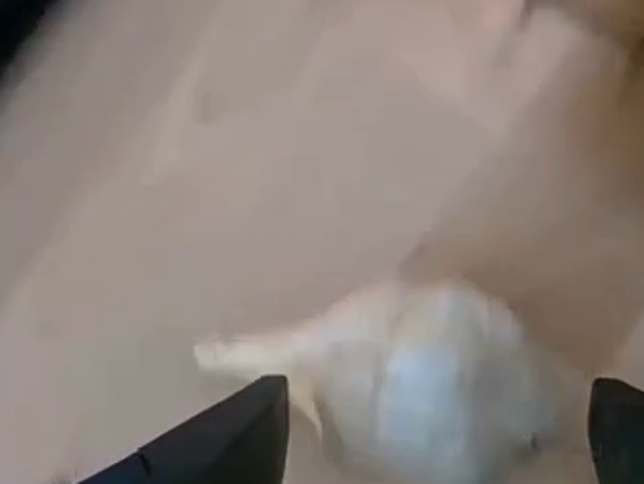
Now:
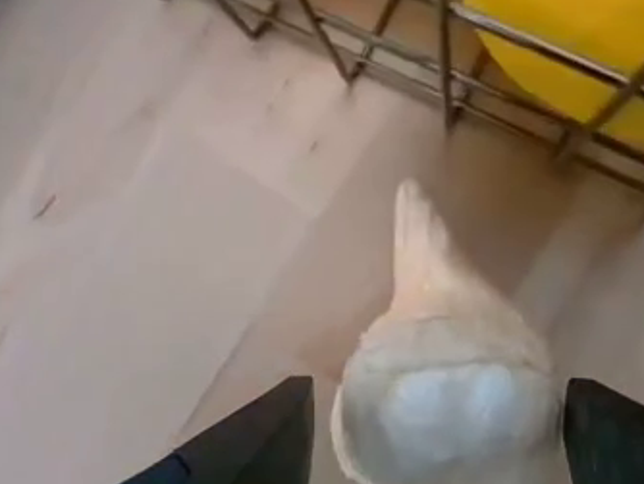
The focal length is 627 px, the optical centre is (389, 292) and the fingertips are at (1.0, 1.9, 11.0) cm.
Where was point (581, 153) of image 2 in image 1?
out of view
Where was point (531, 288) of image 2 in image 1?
out of view
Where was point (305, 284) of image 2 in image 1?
[474, 213]
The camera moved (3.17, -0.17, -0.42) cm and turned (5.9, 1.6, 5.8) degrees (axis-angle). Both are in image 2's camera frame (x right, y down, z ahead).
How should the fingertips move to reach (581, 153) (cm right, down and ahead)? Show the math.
Same point in image 1: out of view, so can't triangulate
Depth by eye ≈ 14.3 cm
Right of the camera = (x − centre x) × depth ÷ focal length = (581 − 389) × 14.3 ÷ 627 = 4.4 cm
Down from the camera = (y − centre y) × depth ÷ focal length = (153 − 292) × 14.3 ÷ 627 = -3.2 cm
From the fingertips = (right, down, depth) − fingertips = (4.4, -3.2, 14.3) − (1.0, 1.9, 11.0) = (3.4, -5.1, 3.3) cm
Between the fingers? no
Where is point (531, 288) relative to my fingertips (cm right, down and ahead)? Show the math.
Same point in image 1: out of view, so can't triangulate
Depth by eye ≈ 13.9 cm
Right of the camera = (x − centre x) × depth ÷ focal length = (531 − 389) × 13.9 ÷ 627 = 3.1 cm
Down from the camera = (y − centre y) × depth ÷ focal length = (288 − 292) × 13.9 ÷ 627 = -0.1 cm
From the fingertips = (right, down, depth) − fingertips = (3.1, -0.1, 13.9) − (1.0, 1.9, 11.0) = (2.1, -2.0, 2.9) cm
Between the fingers? no
